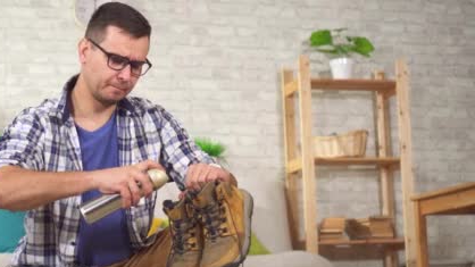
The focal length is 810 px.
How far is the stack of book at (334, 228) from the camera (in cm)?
470.7
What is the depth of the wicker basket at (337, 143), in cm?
479.3
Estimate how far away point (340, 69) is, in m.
4.859
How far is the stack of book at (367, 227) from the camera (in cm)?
474.2
